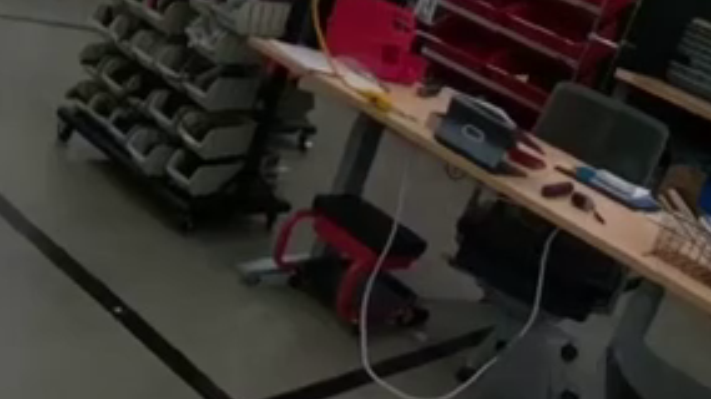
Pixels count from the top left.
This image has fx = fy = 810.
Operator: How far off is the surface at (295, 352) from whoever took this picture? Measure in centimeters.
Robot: 260.7 centimeters
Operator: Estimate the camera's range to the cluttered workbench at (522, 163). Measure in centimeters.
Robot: 236.8 centimeters
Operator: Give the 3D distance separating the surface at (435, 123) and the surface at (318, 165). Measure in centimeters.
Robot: 158.7 centimeters
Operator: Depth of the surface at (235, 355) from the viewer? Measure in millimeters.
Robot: 2503 millimeters
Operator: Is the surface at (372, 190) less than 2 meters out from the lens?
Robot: no
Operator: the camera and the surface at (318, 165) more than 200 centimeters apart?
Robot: yes
